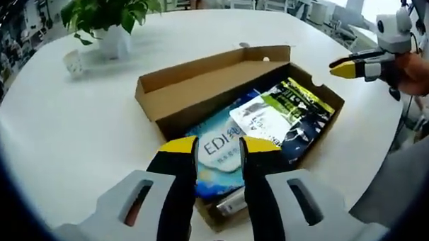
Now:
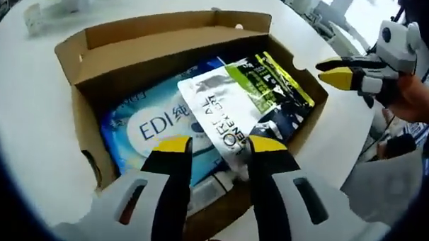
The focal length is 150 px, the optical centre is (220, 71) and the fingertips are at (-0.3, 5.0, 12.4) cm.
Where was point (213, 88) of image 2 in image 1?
[254, 112]
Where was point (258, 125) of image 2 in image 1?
[289, 133]
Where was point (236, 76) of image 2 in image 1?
[269, 101]
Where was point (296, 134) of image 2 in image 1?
[320, 136]
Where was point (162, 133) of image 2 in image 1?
[221, 148]
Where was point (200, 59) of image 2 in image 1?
[241, 92]
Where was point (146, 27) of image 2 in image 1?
[191, 71]
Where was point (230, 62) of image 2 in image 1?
[263, 91]
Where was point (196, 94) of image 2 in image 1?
[243, 118]
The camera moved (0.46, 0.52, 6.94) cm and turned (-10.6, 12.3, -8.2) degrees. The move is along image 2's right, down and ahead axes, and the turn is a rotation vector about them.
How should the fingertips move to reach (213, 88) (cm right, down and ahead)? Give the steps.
In image 1: (254, 112)
Lens distortion: small
Without the rotation = (254, 112) rotated by (10.6, -12.3, 8.2) degrees = (217, 85)
Parallax in x = 217 − 213 = 4 px, too small to triangulate
Depth by eye ≈ 15.9 cm
Right of the camera = (x − centre x) × depth ÷ focal length = (213 − 220) × 15.9 ÷ 150 = -0.7 cm
Down from the camera = (y − centre y) × depth ÷ focal length = (88 − 71) × 15.9 ÷ 150 = 1.8 cm
Offset = (right, down, depth) − fingertips = (-0.7, 1.8, 15.9) − (-0.3, 5.0, 12.4) = (-0.4, -3.2, 3.5) cm
Between the fingers? no
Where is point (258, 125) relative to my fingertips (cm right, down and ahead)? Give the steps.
In image 1: (289, 133)
Lens distortion: too large to triangulate
Depth by eye ≈ 14.6 cm
Right of the camera ≈ 4.0 cm
Down from the camera ≈ 5.7 cm
Offset = (right, down, depth) − fingertips = (4.0, 5.7, 14.6) − (-0.3, 5.0, 12.4) = (4.3, 0.7, 2.2) cm
Between the fingers? no
